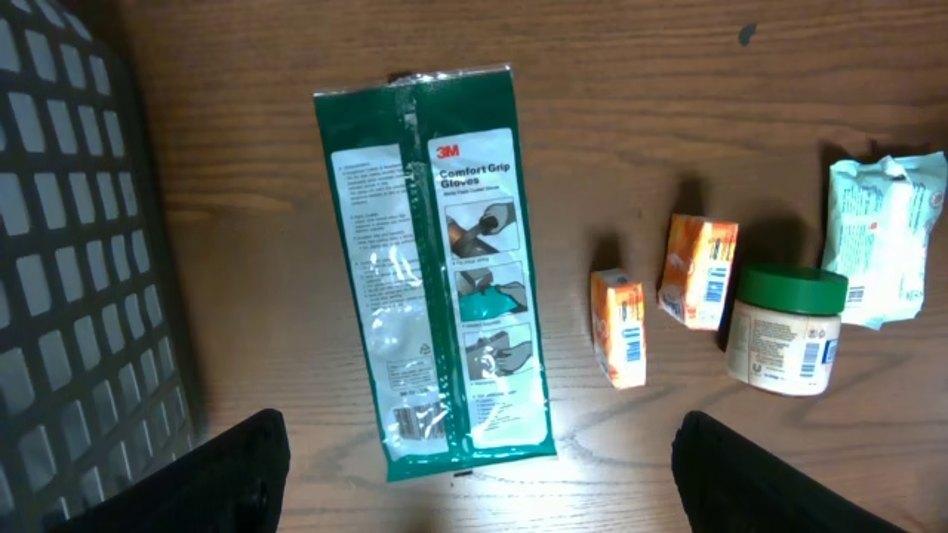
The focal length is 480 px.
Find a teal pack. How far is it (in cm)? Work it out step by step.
Location: (419, 132)
Edges: (411, 75), (473, 467)
Size in pixels = √((473 - 411)² + (467 - 75)²) = 397 px
Physical size ≈ 30.2 cm
Distance from the camera = focal length × physical size / size in pixels = 480 × 30.2 / 397 = 36.5 cm
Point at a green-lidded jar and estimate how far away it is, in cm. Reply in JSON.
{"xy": [791, 296], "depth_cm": 31.8}
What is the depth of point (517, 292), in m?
0.359
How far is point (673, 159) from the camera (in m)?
0.356
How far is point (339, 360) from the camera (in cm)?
37.7
